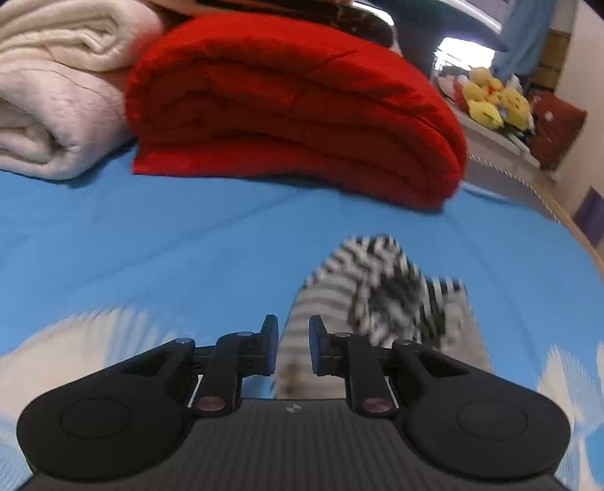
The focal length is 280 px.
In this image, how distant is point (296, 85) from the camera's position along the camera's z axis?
1.002ft

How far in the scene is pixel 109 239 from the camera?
0.887ft

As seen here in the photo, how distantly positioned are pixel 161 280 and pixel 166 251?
0.040 m

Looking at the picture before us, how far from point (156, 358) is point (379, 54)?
1.362 ft

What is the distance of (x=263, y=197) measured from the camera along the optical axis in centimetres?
39.3

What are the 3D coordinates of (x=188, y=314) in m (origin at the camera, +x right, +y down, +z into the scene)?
(-0.102, 0.061, 0.235)

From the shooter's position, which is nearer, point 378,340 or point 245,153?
point 378,340

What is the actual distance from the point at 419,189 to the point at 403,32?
1.156ft

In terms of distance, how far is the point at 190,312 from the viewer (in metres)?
0.236

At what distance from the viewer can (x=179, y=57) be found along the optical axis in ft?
0.853

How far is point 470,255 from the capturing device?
0.414m

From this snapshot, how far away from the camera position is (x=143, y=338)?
203 mm

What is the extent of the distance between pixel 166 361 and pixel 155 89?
351mm

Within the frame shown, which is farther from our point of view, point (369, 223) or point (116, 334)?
point (369, 223)

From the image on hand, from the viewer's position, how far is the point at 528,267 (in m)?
0.438

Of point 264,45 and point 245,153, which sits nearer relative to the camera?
point 264,45

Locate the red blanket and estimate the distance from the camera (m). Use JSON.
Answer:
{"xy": [295, 113], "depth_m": 0.335}

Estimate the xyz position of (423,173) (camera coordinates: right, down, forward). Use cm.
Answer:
(19.4, -11.5, 41.0)
